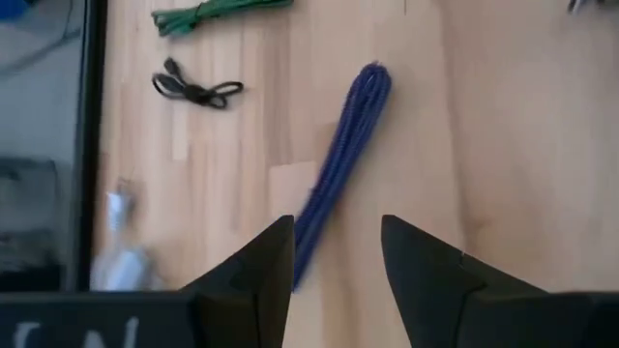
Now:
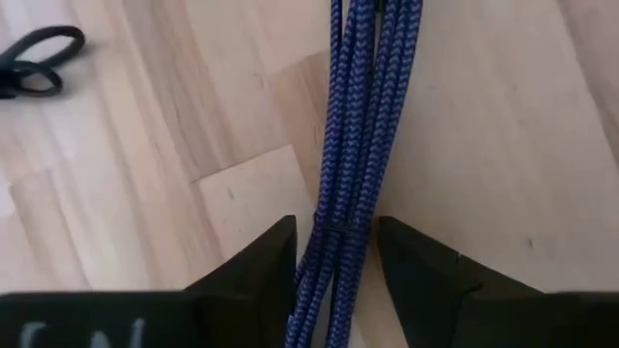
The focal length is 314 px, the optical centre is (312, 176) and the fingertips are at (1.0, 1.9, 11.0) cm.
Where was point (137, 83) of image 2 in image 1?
[257, 111]
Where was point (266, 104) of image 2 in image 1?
[312, 137]
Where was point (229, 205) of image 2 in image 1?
[280, 186]
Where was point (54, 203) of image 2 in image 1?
[203, 159]
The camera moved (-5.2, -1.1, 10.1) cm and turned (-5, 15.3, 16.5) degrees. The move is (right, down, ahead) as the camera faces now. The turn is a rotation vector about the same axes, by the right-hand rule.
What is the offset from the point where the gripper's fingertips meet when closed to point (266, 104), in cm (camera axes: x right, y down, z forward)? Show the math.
Same point in image 1: (312, 137)
Lens distortion: small
Corrected for the turn = (312, 137) rotated by (5, -15.3, -16.5) degrees = (211, 121)
Disparity in x = 211 - 266 = -55 px
Pixels from centre = 211 - 312 = -101 px
Depth = (focal length * move right - pixels from centre * move ahead) / disparity = (314 * (-5.2) - (-101) * 10.1) / (-55) = (-1632.8 - (-1020.1)) / (-55) = -612.7 / (-55) = 11.1 cm
Right of the camera = (x - centre x) * depth / focal length = (266 - 312) * 11.1 / 314 = -1.6 cm
Down from the camera = (y - centre y) * depth / focal length = (104 - 176) * 11.1 / 314 = -2.5 cm
Offset = (right, down, depth) - fingertips = (-1.6, -2.5, 11.1) - (1.0, 1.9, 11.0) = (-2.6, -4.4, 0.1) cm
Would the fingertips close on that exact spot? no
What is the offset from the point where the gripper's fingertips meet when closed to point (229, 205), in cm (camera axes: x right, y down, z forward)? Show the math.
Same point in image 1: (280, 186)
Lens distortion: small
Corrected for the turn = (280, 186) rotated by (5, -15.3, -16.5) degrees = (192, 180)
Disparity in x = 192 - 229 = -37 px
Pixels from centre = 192 - 312 = -120 px
Depth = (focal length * move right - pixels from centre * move ahead) / disparity = (314 * (-5.2) - (-120) * 10.1) / (-37) = (-1632.8 - (-1212)) / (-37) = -420.8 / (-37) = 11.4 cm
Right of the camera = (x - centre x) * depth / focal length = (229 - 312) * 11.4 / 314 = -3.0 cm
Down from the camera = (y - centre y) * depth / focal length = (205 - 176) * 11.4 / 314 = 1.1 cm
Offset = (right, down, depth) - fingertips = (-3.0, 1.1, 11.4) - (1.0, 1.9, 11.0) = (-4.0, -0.8, 0.4) cm
Would the fingertips close on that exact spot? maybe
